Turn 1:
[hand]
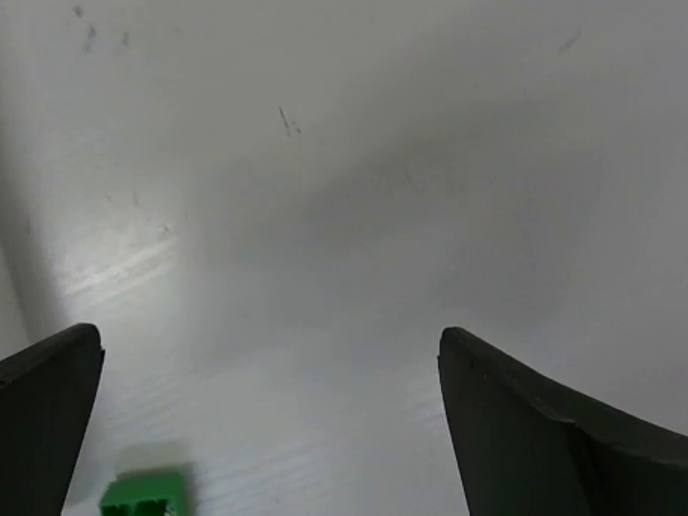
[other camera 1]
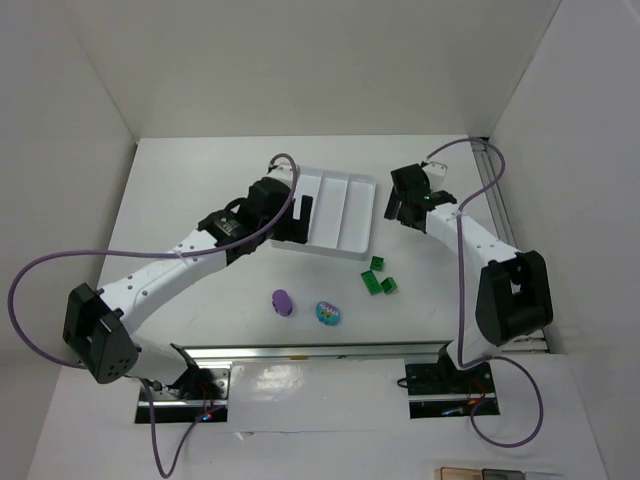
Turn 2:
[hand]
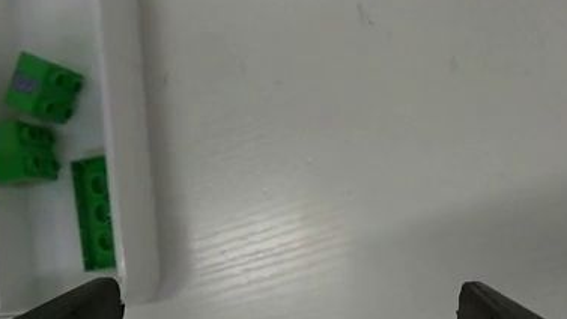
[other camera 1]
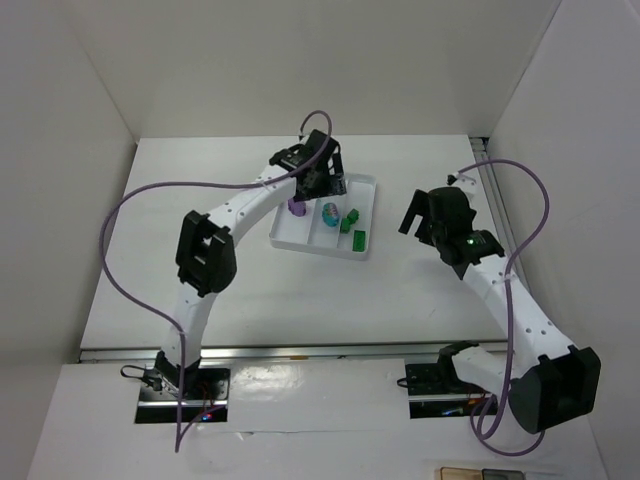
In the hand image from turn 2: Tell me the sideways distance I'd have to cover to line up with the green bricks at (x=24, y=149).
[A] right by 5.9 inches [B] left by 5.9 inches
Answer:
[B]
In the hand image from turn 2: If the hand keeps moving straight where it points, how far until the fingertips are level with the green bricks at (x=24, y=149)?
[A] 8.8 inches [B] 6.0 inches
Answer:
[B]
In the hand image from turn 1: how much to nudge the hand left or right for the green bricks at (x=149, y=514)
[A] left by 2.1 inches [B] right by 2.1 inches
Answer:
[A]
